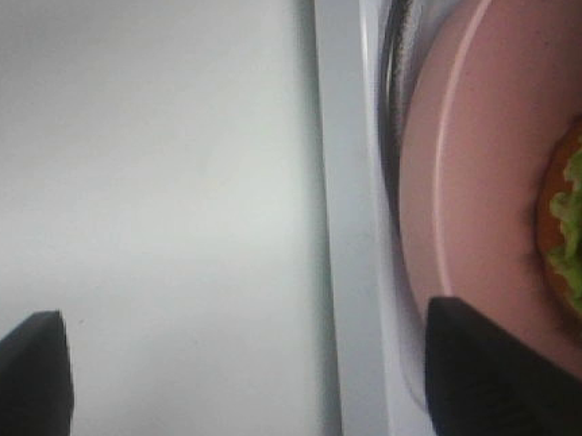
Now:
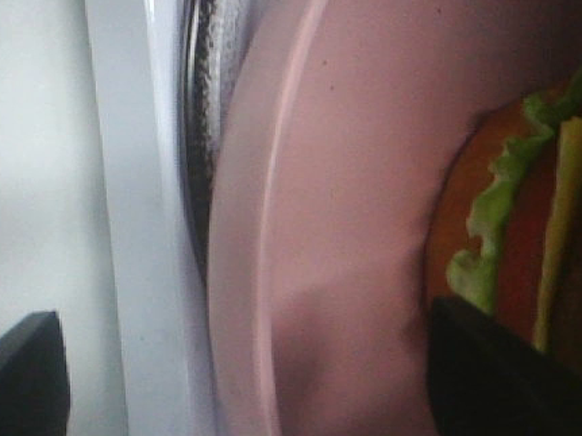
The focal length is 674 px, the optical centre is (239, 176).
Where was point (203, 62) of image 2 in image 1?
[394, 70]
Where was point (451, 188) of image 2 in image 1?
[555, 160]
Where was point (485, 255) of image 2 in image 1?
[577, 195]
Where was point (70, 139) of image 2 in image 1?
[299, 125]
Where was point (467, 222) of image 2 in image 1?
[565, 173]
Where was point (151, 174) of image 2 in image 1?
[361, 137]
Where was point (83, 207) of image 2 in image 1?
[305, 168]
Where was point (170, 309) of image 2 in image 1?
[371, 218]
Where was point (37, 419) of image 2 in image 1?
on the gripper
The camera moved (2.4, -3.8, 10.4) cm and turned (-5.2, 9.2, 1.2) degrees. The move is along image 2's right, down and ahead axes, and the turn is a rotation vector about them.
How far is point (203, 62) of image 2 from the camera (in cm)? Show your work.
Match in image 1: (394, 70)
Lens distortion: small
Corrected for the turn = (394, 70) rotated by (5.2, -9.2, -1.2) degrees = (282, 7)
Disparity in x = 282 - 203 = 79 px
Pixels from centre = 282 - 239 = 43 px
Depth = (focal length × move right - pixels from centre × move ahead) / disparity = (674 × 2.4 - 43 × 10.4) / 79 = (1617.6 - 447.2) / 79 = 1170.4 / 79 = 14.8 cm
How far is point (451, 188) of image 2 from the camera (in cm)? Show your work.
Match in image 1: (555, 160)
Lens distortion: small
Corrected for the turn = (555, 160) rotated by (5.2, -9.2, -1.2) degrees = (432, 96)
Disparity in y = 96 - 188 = -92 px
Pixels from centre = 96 - 176 = -80 px
Depth = (focal length × move down - pixels from centre × move ahead) / disparity = (674 × (-3.8) - (-80) × 10.4) / (-92) = (-2561.2 - (-832)) / (-92) = -1729.2 / (-92) = 18.8 cm
